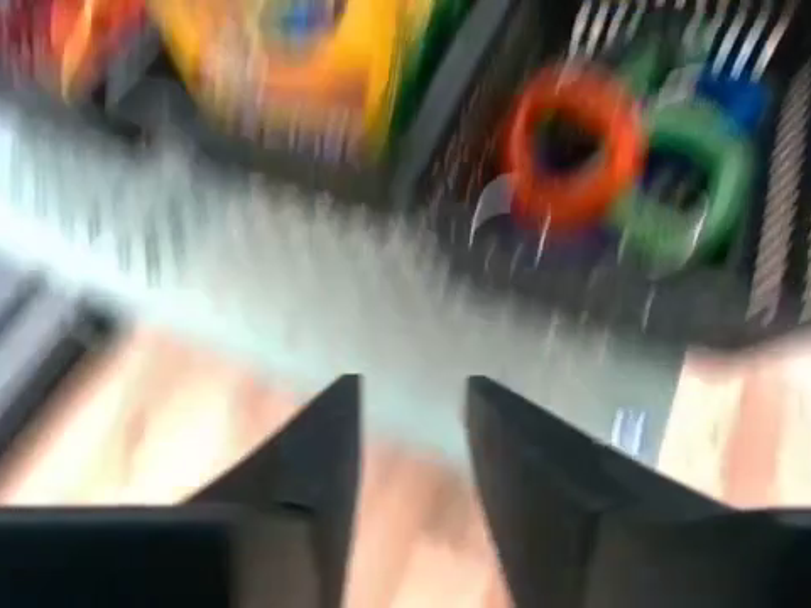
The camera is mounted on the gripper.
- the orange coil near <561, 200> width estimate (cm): 4.5
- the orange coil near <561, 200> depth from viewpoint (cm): 18.4
